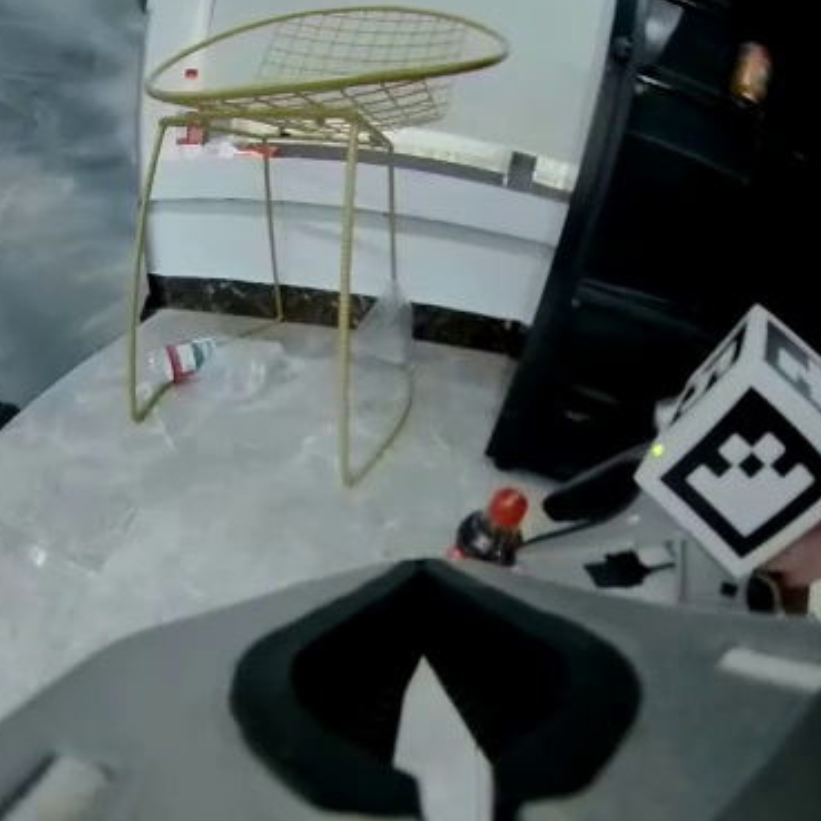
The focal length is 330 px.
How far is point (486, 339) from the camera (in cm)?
86.8
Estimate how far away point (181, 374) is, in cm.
55.3
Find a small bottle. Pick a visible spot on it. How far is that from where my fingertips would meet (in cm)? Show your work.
Where the fingertips would meet: at (433, 550), depth ≈ 11.0 cm
Small bottle: at (490, 537), depth ≈ 26.7 cm
Ahead = object depth - fingertip depth = 26.7 - 11.0 = 15.7 cm
Right of the fingertips ≈ 6.0 cm
Down from the fingertips ≈ 6.6 cm
Distance = √(ahead² + right² + down²) = √(15.7² + 6.0² + 6.6²) = 18.1 cm
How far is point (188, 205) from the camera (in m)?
0.679
